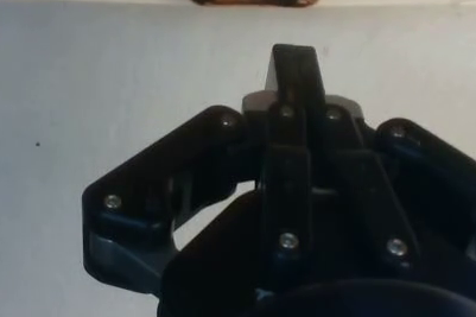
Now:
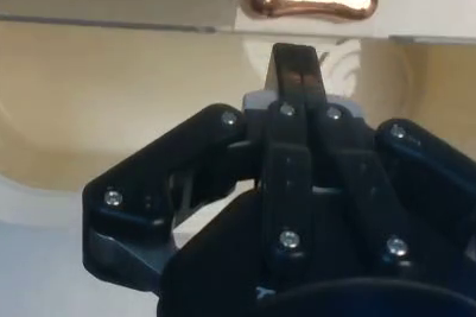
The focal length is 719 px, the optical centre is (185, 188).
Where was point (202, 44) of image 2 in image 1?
out of view
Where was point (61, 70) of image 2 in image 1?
out of view
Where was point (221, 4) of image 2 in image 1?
out of view
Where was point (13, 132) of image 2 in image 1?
out of view
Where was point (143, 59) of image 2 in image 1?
out of view
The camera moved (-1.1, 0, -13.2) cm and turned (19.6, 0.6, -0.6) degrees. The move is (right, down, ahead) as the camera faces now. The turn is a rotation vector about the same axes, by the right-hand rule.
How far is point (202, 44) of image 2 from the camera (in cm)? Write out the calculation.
In image 1: out of view, so can't triangulate
Depth by eye ≈ 51.2 cm
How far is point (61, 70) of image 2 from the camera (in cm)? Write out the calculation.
In image 1: out of view, so can't triangulate
Depth by eye ≈ 50.8 cm
